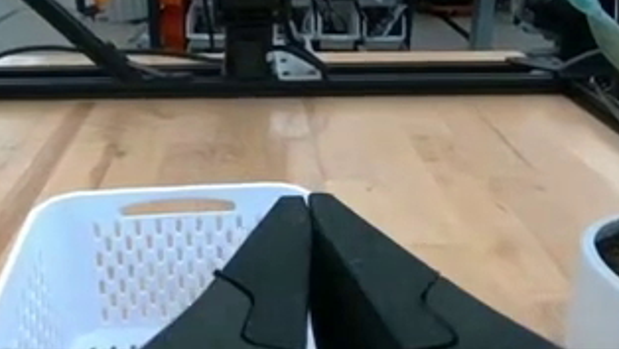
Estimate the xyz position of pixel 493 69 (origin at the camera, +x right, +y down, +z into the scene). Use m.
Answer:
(0.214, -0.124, 0.764)

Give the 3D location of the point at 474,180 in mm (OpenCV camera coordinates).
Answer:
(133, 3, 544)

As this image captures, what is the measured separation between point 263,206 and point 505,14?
322.6cm

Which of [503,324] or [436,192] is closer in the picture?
[503,324]

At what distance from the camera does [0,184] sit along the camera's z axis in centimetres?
50.7

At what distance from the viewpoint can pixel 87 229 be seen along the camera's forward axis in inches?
13.02

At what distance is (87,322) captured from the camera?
348 millimetres

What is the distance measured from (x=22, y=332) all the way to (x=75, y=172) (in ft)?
0.871

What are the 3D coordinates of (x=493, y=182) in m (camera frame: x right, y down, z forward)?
(0.148, 0.005, 0.541)

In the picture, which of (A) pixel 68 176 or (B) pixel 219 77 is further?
(B) pixel 219 77

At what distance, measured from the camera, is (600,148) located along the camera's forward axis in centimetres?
60.7

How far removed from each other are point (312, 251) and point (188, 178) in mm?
453

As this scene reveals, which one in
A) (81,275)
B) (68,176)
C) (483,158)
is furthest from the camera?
(483,158)

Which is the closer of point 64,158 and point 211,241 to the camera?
point 211,241

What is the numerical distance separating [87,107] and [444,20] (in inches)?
123.91

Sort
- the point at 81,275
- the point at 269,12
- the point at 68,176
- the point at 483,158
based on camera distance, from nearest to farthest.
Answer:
the point at 81,275, the point at 68,176, the point at 483,158, the point at 269,12

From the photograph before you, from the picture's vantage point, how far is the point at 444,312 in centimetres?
6.8

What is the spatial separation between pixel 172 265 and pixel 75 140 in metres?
0.295

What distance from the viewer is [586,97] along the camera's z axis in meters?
0.714

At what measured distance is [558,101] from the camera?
719mm

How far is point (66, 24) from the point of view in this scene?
65.9cm

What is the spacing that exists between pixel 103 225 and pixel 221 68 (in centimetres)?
43.2

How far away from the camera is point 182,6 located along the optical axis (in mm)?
2455
